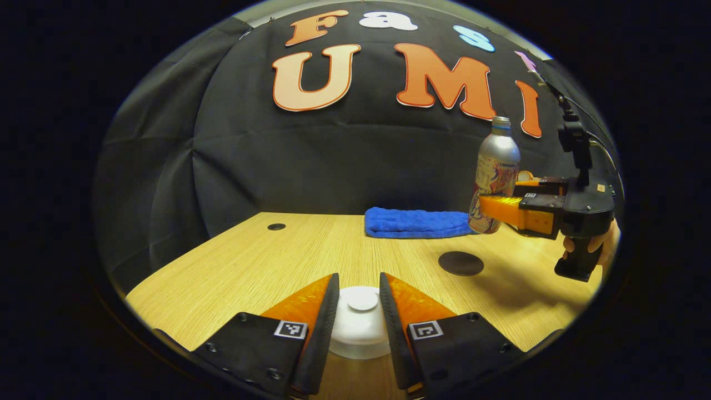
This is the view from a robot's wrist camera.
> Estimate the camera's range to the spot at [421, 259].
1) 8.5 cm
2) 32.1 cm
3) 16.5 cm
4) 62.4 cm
2) 32.1 cm
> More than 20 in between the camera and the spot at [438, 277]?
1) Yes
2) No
2) No
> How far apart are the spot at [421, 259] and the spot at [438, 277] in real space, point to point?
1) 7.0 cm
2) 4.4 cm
1) 7.0 cm
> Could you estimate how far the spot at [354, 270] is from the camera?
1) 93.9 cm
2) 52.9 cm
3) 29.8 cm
3) 29.8 cm
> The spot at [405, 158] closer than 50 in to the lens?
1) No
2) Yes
2) Yes
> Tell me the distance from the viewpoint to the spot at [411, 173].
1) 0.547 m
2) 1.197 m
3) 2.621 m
1) 0.547 m
